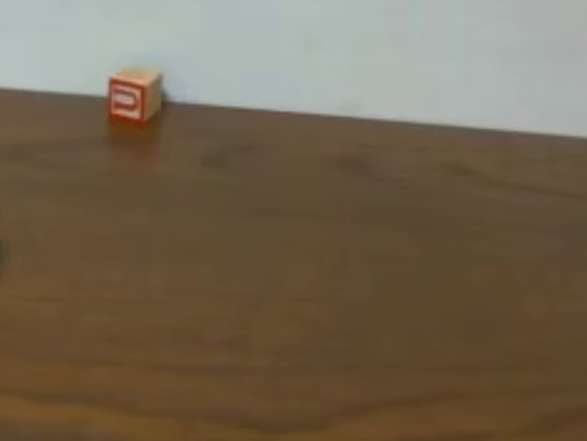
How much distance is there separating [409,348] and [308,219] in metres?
0.120

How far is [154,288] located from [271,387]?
0.088 metres

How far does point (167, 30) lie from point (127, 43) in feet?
0.101

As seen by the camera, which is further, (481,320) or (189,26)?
(189,26)

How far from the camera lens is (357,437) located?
13.31 inches

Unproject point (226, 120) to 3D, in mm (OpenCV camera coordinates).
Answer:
(-51, -73, 591)

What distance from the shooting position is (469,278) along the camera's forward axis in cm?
45.3

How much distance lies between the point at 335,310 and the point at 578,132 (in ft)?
1.061

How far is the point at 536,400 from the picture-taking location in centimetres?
37.5

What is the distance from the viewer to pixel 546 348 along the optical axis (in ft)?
1.344

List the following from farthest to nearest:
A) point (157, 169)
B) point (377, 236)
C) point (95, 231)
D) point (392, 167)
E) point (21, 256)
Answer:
point (392, 167)
point (157, 169)
point (377, 236)
point (95, 231)
point (21, 256)

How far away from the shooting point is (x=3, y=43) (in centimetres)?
57.5

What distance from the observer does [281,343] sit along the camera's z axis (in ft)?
1.258

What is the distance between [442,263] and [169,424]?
0.652 feet

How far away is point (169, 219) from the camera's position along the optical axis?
46.5 centimetres

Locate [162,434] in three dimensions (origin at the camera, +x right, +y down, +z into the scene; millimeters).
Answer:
(-54, 87, 322)

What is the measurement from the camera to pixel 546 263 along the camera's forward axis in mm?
477

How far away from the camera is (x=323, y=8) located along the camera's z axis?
0.583 metres

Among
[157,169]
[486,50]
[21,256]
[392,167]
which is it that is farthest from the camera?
[486,50]

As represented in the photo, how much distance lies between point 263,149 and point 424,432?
26.4 cm

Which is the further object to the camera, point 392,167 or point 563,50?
point 563,50

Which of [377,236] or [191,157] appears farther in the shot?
[191,157]

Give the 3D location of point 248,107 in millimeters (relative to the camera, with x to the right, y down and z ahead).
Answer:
(-36, -85, 615)
